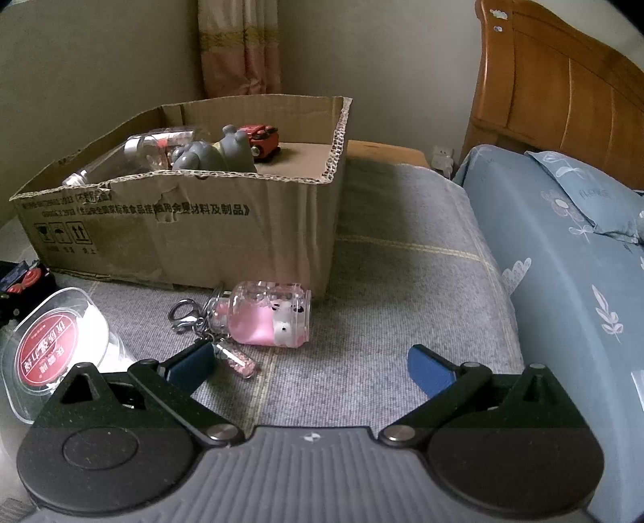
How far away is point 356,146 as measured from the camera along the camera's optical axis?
36.9 cm

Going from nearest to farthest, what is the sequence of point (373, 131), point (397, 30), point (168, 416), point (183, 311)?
1. point (168, 416)
2. point (183, 311)
3. point (397, 30)
4. point (373, 131)

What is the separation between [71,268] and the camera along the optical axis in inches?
6.99

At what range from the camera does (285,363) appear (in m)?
0.147

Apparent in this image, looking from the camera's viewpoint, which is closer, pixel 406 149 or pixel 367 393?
pixel 367 393

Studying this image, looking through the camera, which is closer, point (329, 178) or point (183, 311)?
point (329, 178)

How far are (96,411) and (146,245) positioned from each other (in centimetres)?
12.1

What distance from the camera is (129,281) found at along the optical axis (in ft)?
0.574

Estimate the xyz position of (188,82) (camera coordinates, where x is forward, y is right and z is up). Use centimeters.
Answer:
(70.4, -37.7, 58.6)

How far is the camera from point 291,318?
5.41 inches

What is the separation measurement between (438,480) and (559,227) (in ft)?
2.245

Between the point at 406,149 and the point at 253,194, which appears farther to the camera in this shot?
the point at 406,149

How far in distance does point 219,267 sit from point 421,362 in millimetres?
111

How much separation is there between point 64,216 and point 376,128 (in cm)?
112.6

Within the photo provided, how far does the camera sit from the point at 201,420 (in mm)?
58

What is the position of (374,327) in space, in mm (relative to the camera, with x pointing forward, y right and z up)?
(165, 34, -28)

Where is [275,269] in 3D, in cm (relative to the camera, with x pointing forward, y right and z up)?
(15.1, -2.0, 0.4)

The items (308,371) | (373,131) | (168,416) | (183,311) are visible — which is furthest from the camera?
(373,131)

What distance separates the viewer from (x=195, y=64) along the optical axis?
27.44 inches

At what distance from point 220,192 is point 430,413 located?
0.116m

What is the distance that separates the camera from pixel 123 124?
0.254 m

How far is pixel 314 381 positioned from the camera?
0.462 ft

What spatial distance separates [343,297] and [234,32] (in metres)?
0.822
